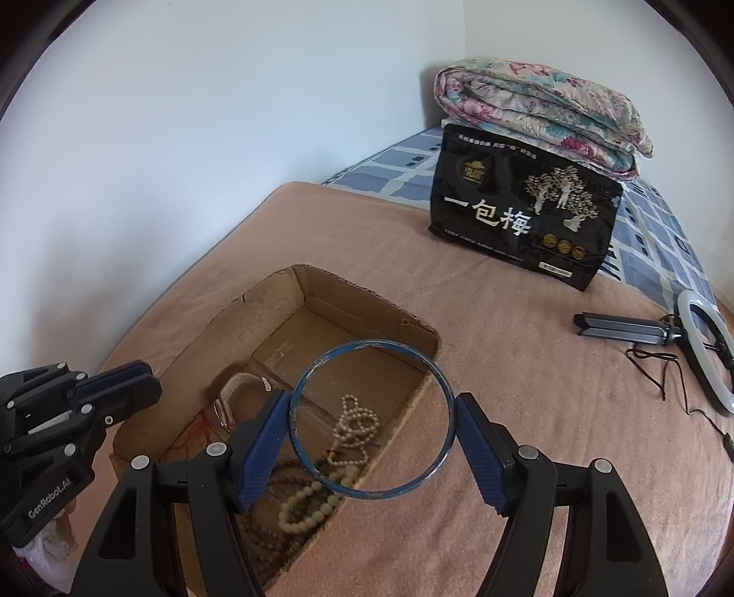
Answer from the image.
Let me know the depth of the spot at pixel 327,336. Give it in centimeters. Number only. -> 27.4
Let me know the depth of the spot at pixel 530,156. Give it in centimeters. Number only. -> 24.5
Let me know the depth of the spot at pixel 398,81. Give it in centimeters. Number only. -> 59.4
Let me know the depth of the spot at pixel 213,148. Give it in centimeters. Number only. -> 32.5
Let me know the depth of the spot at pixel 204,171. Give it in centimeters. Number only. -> 33.5
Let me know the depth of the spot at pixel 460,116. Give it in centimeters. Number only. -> 70.5
